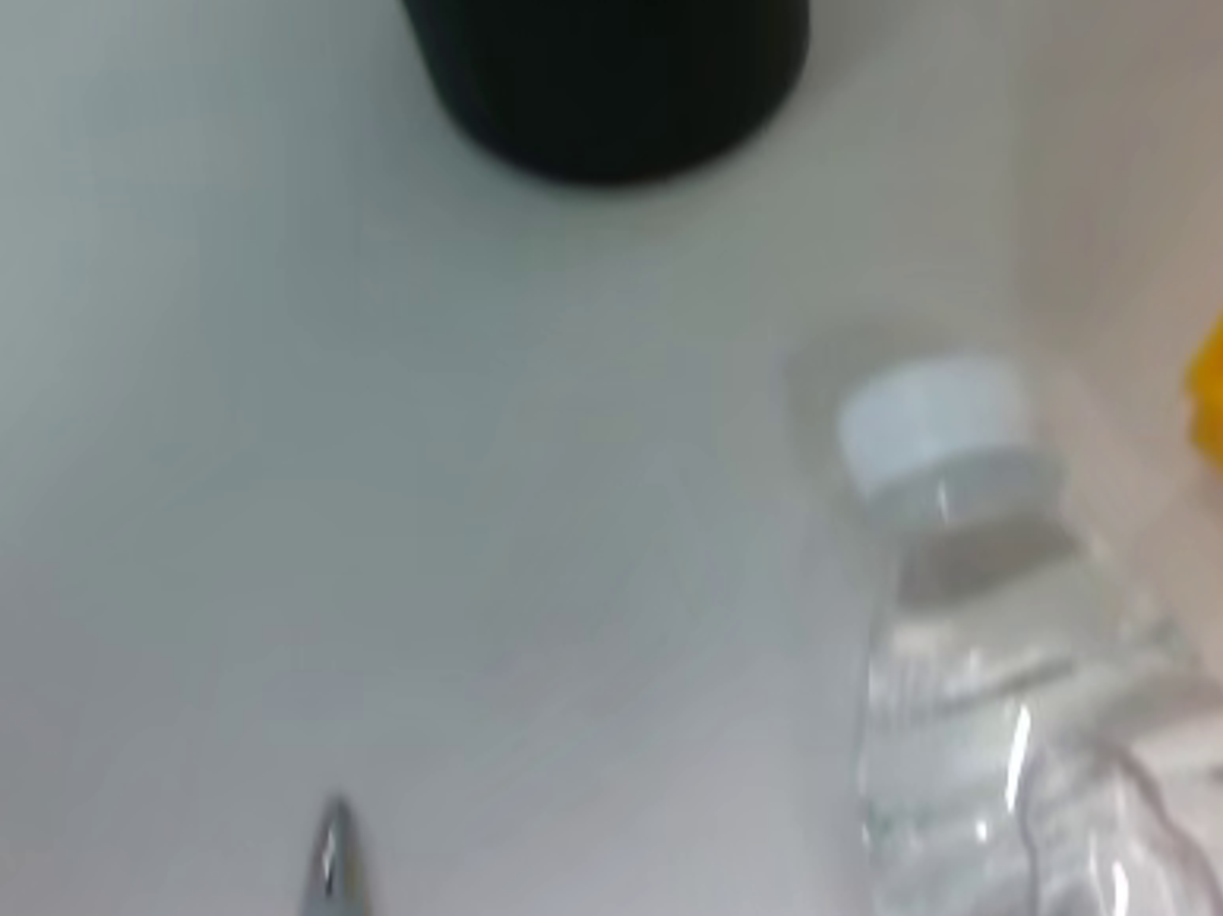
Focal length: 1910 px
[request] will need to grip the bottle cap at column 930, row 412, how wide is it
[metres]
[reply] 0.017 m
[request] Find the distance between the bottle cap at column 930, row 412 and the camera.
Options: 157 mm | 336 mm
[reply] 336 mm
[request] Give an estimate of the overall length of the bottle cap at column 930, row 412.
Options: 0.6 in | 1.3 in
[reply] 1.3 in
